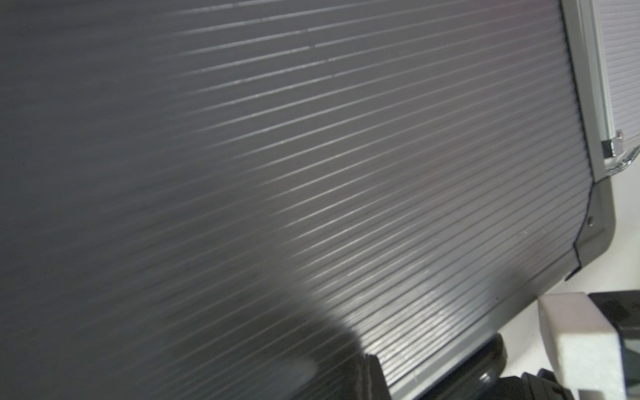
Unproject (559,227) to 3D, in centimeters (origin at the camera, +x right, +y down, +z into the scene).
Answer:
(12.5, 1.4, 12.3)

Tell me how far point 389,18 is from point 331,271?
8.4 centimetres

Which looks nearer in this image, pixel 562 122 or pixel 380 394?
pixel 380 394

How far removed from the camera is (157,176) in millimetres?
67

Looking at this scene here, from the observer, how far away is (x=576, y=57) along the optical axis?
121mm

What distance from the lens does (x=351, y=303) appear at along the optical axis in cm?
9.1

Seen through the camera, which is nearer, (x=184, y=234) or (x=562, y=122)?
(x=184, y=234)

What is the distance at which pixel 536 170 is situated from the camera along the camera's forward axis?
115mm

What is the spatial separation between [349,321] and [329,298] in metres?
0.013

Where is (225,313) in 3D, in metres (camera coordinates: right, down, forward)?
(-0.028, 0.032, 0.077)

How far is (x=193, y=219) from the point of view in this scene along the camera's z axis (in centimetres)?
7.1

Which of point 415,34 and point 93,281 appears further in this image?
point 415,34

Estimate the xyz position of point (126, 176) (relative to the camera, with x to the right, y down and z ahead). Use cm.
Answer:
(-4.7, -0.5, 6.5)

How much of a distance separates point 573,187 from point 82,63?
0.655ft

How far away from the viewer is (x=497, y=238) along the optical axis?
10.9 centimetres

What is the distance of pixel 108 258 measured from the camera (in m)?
0.065

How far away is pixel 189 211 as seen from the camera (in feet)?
0.230

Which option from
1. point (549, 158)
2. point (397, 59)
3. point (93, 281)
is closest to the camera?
point (93, 281)

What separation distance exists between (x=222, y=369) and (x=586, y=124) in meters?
0.198

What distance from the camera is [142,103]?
0.214 ft

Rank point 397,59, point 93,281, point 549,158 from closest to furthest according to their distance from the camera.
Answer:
point 93,281 → point 397,59 → point 549,158

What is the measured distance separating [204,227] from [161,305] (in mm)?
23

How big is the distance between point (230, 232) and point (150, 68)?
4.3 centimetres
